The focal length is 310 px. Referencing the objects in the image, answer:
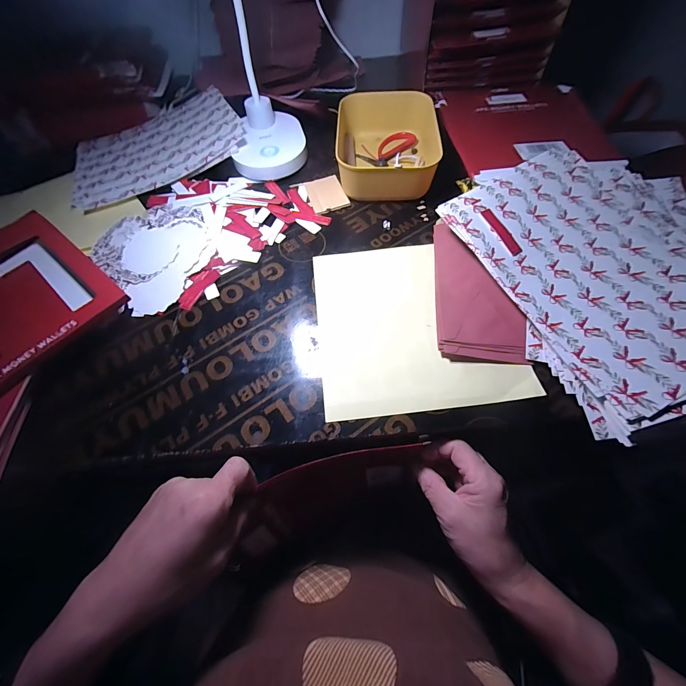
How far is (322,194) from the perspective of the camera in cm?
45.8

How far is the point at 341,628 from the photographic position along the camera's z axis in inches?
10.17

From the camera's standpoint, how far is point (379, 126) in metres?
0.512

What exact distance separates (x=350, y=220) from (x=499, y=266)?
0.676 ft

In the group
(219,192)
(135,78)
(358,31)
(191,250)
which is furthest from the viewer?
(358,31)

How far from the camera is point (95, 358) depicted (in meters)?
0.347

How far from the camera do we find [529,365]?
31.6 centimetres

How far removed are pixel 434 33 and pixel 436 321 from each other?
0.478 m

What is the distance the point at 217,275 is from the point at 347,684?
0.400 m

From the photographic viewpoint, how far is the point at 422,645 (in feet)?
0.747

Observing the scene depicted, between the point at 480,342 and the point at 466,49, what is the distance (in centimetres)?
50.3

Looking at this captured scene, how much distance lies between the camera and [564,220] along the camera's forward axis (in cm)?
34.9

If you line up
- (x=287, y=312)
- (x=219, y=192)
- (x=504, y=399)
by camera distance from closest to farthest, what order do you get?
(x=504, y=399) < (x=287, y=312) < (x=219, y=192)

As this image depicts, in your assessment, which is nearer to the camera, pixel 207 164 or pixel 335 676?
pixel 335 676

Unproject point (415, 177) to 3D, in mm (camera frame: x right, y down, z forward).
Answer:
(95, -215, 403)

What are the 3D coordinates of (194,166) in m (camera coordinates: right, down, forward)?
(-0.231, -0.275, 0.482)

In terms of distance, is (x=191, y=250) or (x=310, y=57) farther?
(x=310, y=57)

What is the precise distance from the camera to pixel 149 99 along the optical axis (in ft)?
1.809

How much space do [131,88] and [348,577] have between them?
2.665 feet

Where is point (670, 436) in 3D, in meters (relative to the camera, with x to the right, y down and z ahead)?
(0.618, 0.177, 0.587)

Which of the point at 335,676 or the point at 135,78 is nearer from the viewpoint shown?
the point at 335,676

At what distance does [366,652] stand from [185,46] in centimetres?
104.6

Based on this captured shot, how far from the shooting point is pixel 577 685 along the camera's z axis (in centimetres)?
23.0
